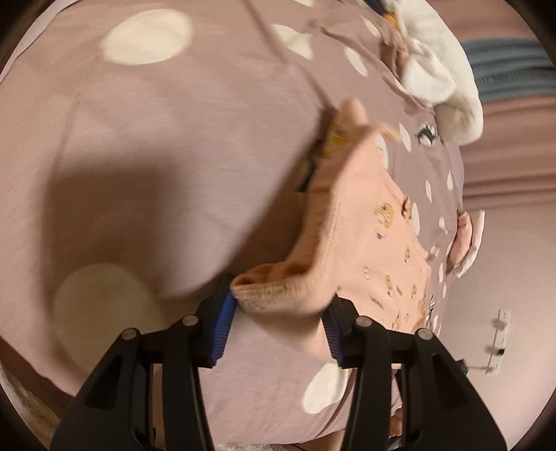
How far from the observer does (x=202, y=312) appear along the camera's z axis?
0.084 m

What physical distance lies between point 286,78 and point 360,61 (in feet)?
0.844

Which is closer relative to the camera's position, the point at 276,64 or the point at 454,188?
the point at 276,64

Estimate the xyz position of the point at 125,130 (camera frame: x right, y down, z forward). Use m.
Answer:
(-0.079, -0.050, 0.081)

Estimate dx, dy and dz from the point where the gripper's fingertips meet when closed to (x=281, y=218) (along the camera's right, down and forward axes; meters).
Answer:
(0.002, -0.041, 0.010)

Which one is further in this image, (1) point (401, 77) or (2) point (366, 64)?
(1) point (401, 77)

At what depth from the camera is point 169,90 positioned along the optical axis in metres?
0.094

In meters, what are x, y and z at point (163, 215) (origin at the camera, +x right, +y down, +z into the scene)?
(-0.057, -0.005, 0.095)

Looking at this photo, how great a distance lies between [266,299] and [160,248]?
5.7 cm

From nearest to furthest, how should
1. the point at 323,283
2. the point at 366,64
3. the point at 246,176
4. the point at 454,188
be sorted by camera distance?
the point at 323,283 → the point at 246,176 → the point at 366,64 → the point at 454,188

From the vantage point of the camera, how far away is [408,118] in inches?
16.11

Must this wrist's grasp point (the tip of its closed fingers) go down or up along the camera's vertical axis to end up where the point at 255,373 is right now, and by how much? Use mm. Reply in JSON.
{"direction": "down", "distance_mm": 62}

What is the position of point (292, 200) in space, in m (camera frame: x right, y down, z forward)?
(0.009, -0.019, 0.148)

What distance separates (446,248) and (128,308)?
0.853 metres

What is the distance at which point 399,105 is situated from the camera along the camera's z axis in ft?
1.239

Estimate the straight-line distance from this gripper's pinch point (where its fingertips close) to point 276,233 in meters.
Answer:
0.031

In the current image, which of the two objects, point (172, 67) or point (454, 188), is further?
point (454, 188)

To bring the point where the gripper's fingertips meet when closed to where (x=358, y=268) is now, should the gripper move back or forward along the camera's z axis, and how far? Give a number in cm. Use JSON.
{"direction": "forward", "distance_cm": 3.9}

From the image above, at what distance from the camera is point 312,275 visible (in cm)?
9.0

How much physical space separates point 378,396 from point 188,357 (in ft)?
0.196

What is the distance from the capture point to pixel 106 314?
7.1 centimetres

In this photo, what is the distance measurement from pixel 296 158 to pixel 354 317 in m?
0.117

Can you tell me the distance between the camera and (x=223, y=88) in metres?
0.116

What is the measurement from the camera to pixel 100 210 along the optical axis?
74 millimetres

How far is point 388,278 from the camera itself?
0.673 feet

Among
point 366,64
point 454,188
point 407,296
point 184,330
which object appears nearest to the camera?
point 184,330

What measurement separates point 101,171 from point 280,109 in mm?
129
